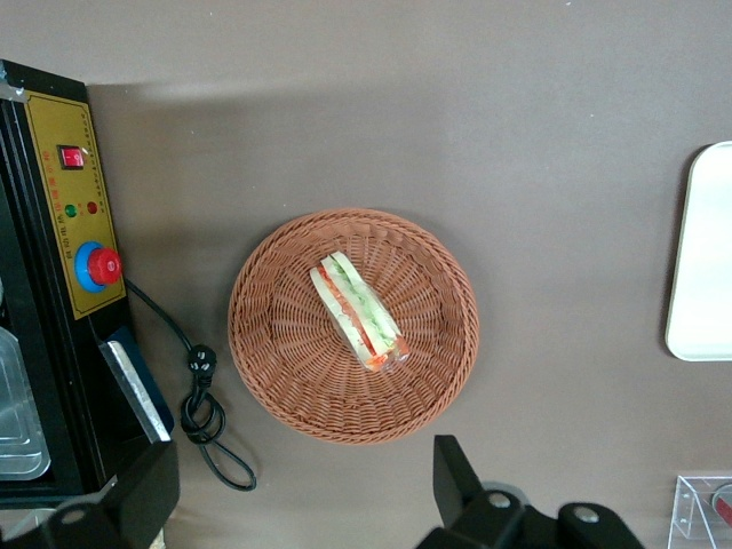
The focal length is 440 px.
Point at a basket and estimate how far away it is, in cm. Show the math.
Location: (285, 379)
Edge pixels: (228, 326), (478, 326)
Span in the image = 478 - 228 = 250 px
True span ≈ 29.3 cm
Depth = focal length · true span / span in the image = 440 · 29.3 / 250 = 51.6 cm
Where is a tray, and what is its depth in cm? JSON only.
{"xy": [699, 257], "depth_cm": 52.9}
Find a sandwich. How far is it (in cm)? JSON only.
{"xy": [359, 309], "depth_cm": 47.8}
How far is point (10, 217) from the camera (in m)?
0.403
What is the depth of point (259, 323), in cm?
54.8
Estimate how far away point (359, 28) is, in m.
0.492
